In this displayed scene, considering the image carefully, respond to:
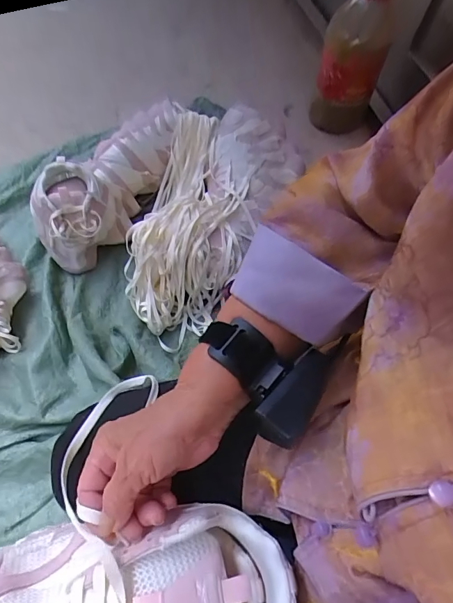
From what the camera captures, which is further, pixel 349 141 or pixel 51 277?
pixel 349 141

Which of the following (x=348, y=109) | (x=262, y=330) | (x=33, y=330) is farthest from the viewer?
(x=348, y=109)

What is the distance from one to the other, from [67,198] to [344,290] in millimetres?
677

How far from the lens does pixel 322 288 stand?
28.8 cm

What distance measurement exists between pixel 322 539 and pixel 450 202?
220mm

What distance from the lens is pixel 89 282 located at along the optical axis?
88.5 centimetres

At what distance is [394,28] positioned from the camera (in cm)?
110.4

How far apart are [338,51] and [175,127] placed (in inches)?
18.10

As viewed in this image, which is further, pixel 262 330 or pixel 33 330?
pixel 33 330

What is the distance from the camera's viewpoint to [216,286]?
0.84 m

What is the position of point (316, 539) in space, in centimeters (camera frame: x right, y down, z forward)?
(6.1, 16.2, 28.0)

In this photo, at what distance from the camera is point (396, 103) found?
1281mm

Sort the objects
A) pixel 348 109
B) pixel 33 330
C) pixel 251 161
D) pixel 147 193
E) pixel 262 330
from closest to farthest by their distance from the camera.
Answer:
pixel 262 330 < pixel 33 330 < pixel 251 161 < pixel 147 193 < pixel 348 109

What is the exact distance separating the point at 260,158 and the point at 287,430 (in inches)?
31.76

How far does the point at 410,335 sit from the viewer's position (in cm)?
24.3

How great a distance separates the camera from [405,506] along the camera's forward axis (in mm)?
184

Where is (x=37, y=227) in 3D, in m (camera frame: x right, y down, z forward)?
(-0.400, -0.157, 0.858)

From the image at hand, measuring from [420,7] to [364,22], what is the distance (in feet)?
0.43

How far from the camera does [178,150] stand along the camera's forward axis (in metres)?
1.02

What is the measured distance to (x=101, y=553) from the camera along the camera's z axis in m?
0.28

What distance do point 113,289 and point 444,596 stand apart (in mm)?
827

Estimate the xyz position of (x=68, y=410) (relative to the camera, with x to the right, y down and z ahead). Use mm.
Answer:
(-282, 195, 713)

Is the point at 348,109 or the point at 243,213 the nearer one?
the point at 243,213
